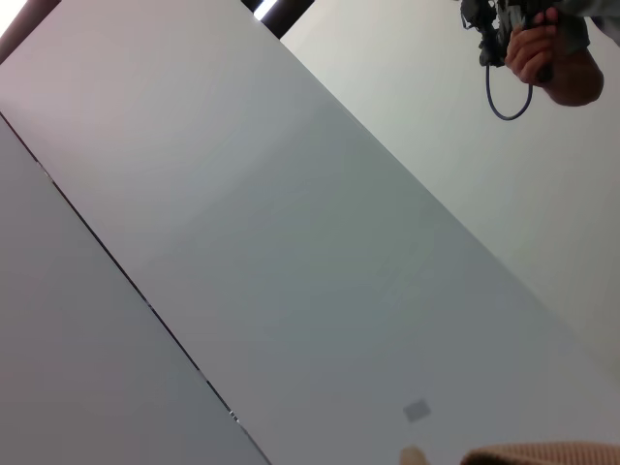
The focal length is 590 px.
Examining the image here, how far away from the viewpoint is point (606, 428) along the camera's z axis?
70.9 centimetres

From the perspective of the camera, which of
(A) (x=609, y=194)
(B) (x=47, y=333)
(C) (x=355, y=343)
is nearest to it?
(B) (x=47, y=333)

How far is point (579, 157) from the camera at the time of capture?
1.58 metres

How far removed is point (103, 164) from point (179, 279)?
0.703 ft

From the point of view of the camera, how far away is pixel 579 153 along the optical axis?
1578 millimetres

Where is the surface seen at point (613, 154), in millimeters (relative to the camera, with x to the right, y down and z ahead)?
(812, -211, 1561)

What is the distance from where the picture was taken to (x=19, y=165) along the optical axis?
0.85m

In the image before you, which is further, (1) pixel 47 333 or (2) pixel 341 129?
(2) pixel 341 129

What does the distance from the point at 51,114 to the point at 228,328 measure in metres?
0.43

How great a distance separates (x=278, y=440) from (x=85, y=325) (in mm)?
282

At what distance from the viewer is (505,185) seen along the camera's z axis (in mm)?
1613

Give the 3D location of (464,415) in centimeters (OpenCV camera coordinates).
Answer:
(19.9, 22.3, 73.5)

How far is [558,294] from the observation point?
153.1 centimetres

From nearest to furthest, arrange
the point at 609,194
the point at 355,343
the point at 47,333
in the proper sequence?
the point at 47,333
the point at 355,343
the point at 609,194

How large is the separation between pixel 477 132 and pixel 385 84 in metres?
0.30

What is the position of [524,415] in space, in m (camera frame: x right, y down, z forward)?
(0.269, 0.219, 0.725)

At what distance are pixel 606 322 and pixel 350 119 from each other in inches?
40.85

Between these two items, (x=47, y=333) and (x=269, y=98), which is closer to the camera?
(x=47, y=333)

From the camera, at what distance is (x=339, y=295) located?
0.79 metres

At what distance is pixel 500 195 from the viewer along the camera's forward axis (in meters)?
1.61

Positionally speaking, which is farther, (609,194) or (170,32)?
(609,194)

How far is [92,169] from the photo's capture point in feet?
2.90

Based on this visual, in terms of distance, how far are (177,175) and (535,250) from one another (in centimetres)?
106.6
